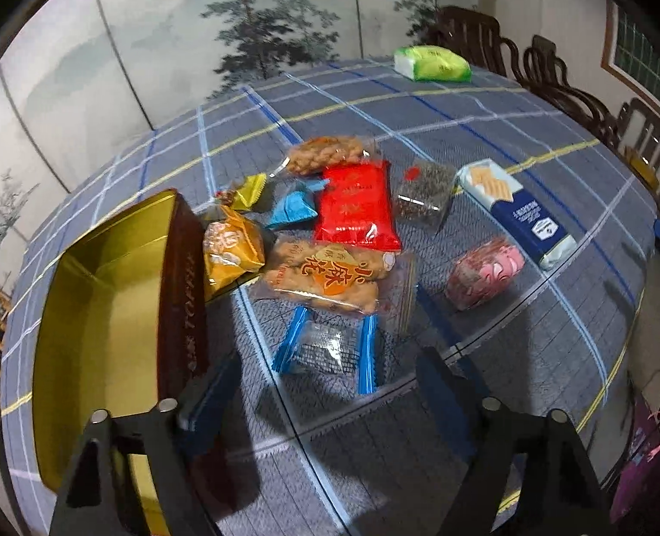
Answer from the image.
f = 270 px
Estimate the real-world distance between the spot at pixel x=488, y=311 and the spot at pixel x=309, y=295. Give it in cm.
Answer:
The distance is about 11.5 cm.
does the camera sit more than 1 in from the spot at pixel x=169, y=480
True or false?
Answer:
True.
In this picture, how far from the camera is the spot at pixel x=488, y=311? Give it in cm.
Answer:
14.7 cm or so.
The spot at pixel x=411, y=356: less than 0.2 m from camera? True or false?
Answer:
True.
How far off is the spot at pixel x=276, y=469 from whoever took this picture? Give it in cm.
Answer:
Approximately 11.2 cm.
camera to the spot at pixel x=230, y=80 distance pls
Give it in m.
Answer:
Roughly 0.786 m.
